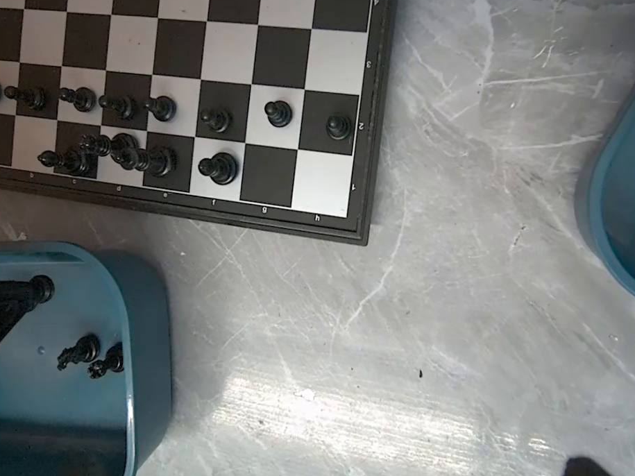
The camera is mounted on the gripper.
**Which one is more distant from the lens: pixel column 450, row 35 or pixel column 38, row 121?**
Pixel column 38, row 121.

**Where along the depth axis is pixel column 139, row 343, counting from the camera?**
0.298m.

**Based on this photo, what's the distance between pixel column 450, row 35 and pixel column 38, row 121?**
0.290m.

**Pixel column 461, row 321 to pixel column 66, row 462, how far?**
0.300m.

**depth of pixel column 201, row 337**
0.343m.

